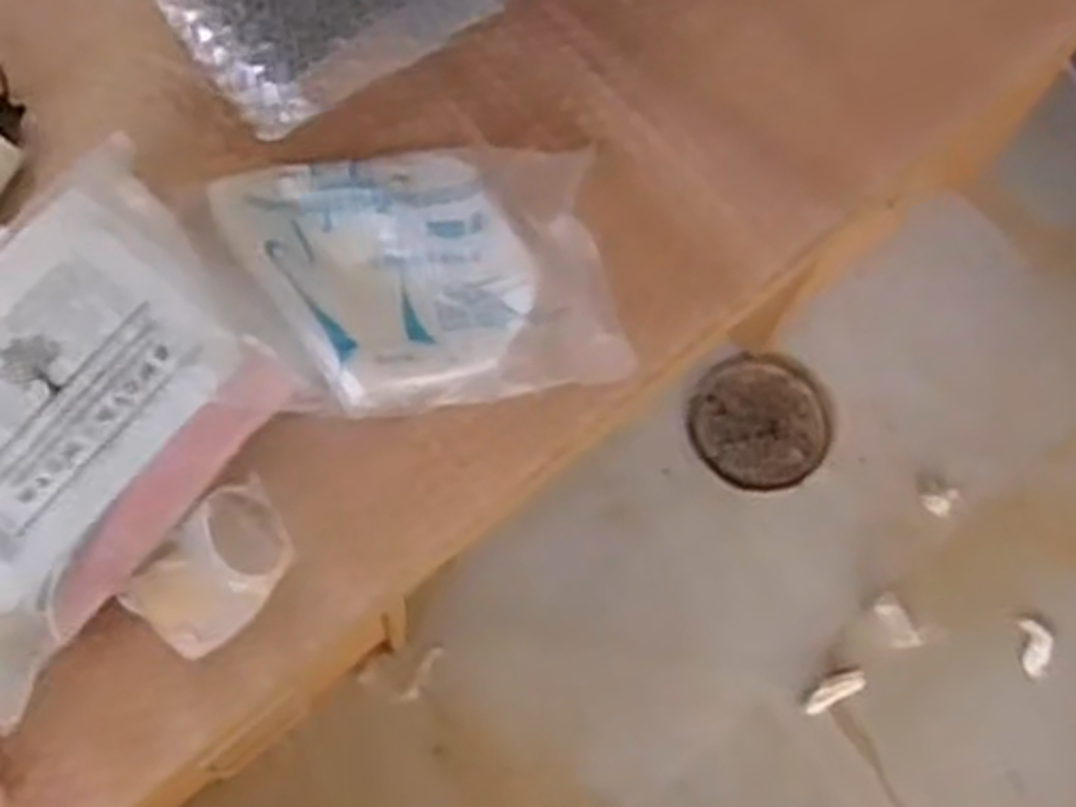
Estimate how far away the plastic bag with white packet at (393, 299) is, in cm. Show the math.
Edges: (238, 270), (605, 273)
True span ≈ 19.1 cm
Apparent span = √((605 − 238)² + (273 − 270)²) = 367 px
Focal length ≈ 1410 px
Depth = focal length × true span / apparent span = 1410 × 19.1 / 367 = 73.4 cm
